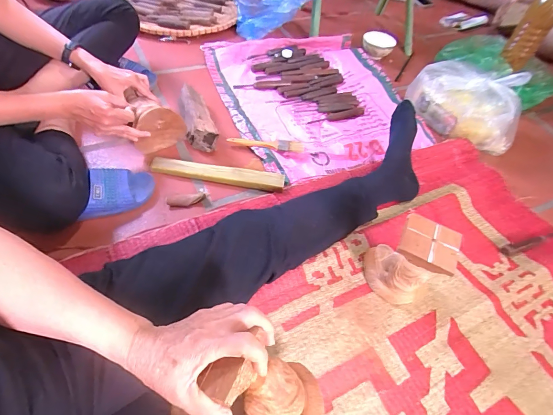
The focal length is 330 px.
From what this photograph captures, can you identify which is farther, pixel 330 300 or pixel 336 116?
pixel 336 116

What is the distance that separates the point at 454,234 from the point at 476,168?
1.342ft

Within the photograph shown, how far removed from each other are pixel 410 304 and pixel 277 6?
901 mm

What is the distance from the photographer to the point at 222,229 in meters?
0.488

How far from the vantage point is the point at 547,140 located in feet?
2.937

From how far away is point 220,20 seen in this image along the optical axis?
1099mm

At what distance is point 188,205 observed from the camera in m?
0.652

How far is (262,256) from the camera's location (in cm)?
48.6

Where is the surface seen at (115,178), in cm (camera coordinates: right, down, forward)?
(-30.7, -5.6, 62.0)

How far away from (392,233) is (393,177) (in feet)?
0.390

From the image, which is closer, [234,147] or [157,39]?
[234,147]

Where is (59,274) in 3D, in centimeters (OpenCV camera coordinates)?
(-22.1, 6.9, 33.3)

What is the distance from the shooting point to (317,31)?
103.6cm

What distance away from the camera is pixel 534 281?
24.02 inches

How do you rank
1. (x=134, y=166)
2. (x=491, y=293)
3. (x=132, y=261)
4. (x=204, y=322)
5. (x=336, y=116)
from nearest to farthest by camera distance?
(x=204, y=322), (x=132, y=261), (x=491, y=293), (x=134, y=166), (x=336, y=116)

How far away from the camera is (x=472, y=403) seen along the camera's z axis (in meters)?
0.486

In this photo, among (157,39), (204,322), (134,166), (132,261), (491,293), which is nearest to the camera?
(204,322)

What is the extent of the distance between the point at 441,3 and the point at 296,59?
845 millimetres

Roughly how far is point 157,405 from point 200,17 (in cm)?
108.8

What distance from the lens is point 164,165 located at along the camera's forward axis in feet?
2.268

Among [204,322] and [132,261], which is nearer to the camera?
[204,322]

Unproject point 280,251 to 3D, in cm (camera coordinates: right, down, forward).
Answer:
(0.6, 6.8, 50.2)

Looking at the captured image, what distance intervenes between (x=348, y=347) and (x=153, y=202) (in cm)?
44.5
